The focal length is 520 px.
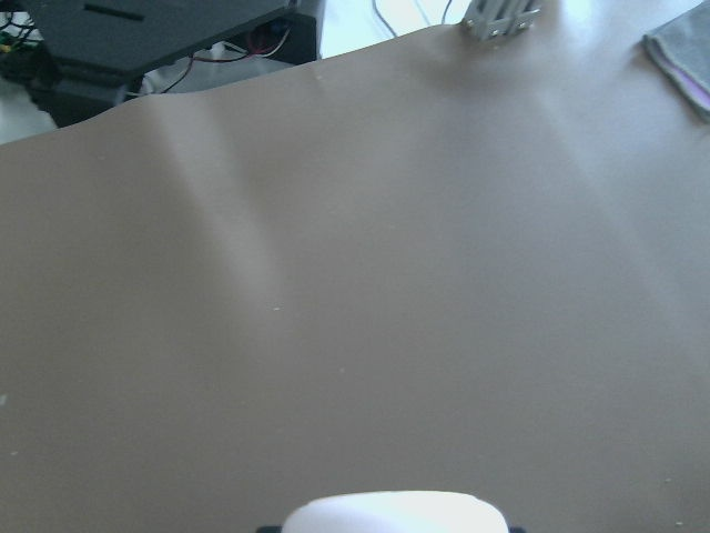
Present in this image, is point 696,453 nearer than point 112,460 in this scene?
No

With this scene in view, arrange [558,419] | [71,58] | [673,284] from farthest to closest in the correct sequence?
[673,284] → [71,58] → [558,419]

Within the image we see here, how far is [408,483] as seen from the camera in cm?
36.4

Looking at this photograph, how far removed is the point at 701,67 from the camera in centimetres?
53.8

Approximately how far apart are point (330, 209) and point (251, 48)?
24.4 cm

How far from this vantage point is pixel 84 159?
41.7 centimetres

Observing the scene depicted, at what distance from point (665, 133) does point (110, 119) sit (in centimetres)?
51.8

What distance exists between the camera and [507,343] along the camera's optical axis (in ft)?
1.350

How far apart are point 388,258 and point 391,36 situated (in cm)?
35.1

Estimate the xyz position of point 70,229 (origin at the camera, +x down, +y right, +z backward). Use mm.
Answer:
(-31, -219, -396)

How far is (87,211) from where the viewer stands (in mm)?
403

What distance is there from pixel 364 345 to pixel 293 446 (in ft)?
0.293

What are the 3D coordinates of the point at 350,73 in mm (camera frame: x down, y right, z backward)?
(-183, -5, -483)

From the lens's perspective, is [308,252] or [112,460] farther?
[308,252]

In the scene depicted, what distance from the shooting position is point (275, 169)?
0.438 metres

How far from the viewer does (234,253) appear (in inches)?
16.04

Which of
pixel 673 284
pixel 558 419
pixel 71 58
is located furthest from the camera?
pixel 673 284

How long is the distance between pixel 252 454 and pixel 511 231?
0.912ft

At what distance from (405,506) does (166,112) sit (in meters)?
0.407

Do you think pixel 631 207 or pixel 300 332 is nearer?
pixel 300 332

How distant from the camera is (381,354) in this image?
0.395 metres

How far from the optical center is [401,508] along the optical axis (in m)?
0.125

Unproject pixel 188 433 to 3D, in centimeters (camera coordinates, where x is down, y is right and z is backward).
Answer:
(11.3, -11.6, -35.7)
